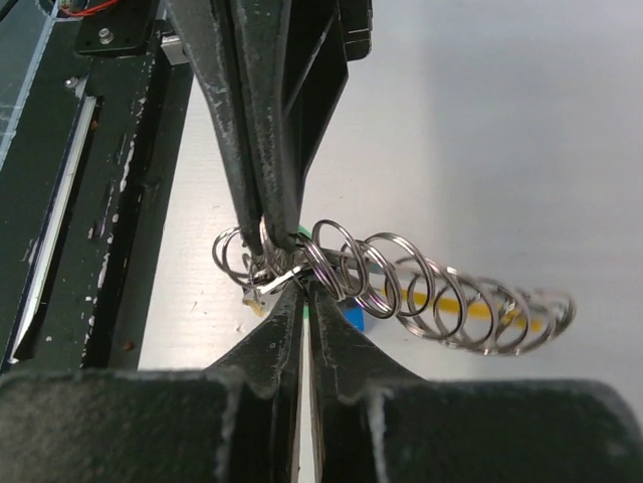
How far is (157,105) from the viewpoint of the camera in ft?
1.257

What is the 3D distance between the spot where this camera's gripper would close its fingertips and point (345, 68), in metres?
0.081

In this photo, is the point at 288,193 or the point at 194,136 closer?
the point at 288,193

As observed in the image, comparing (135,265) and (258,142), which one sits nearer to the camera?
(258,142)

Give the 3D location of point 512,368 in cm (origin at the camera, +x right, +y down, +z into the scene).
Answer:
(11.7, 7.8, 26.5)

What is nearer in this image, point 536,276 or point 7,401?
point 7,401

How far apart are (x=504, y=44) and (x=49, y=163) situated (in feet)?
1.281

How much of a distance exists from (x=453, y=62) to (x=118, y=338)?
0.338 metres

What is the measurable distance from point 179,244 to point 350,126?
160mm

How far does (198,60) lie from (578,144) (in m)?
0.296

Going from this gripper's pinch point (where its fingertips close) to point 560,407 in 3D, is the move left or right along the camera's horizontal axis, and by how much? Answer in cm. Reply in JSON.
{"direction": "right", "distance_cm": 2.4}

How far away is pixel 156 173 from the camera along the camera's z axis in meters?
0.366

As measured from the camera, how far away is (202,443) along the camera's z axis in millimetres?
31

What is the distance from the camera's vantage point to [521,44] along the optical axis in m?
0.347

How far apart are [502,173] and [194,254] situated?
0.758ft

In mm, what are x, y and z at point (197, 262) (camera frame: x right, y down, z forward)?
(-91, 15, 315)

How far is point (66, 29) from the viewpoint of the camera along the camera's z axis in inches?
16.34

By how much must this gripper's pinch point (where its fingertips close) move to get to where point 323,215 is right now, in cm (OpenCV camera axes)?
(0.6, -3.6, 16.7)

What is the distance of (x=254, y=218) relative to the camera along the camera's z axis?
11.9 centimetres

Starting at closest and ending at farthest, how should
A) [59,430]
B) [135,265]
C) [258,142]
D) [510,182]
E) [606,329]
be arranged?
[59,430] → [258,142] → [606,329] → [510,182] → [135,265]

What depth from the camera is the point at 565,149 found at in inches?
12.25

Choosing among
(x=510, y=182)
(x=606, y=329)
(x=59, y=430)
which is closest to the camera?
(x=59, y=430)

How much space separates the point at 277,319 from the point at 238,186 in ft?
0.121

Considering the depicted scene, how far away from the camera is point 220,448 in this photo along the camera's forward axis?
30 millimetres

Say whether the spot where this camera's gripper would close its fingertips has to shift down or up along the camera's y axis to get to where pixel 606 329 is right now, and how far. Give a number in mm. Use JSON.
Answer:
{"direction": "down", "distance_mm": 37}

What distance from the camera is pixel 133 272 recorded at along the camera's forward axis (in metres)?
0.334

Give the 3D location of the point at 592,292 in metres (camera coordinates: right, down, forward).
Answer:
(0.171, 0.032, 0.275)
